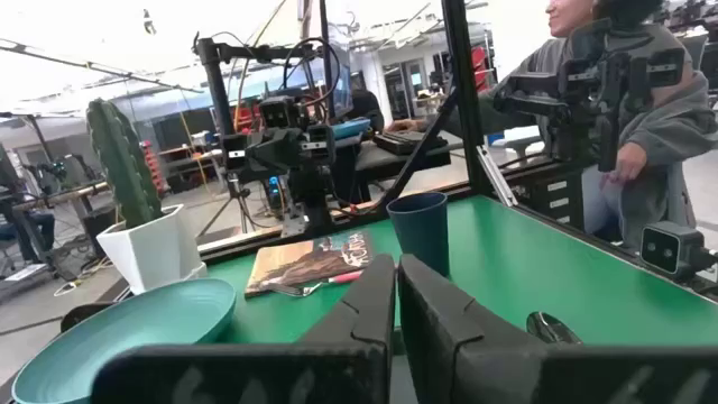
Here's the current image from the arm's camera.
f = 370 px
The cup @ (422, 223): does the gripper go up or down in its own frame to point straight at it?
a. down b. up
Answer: a
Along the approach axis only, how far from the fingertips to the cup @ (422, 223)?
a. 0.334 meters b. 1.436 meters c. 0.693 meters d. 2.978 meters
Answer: a
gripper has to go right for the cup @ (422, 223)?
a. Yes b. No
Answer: a
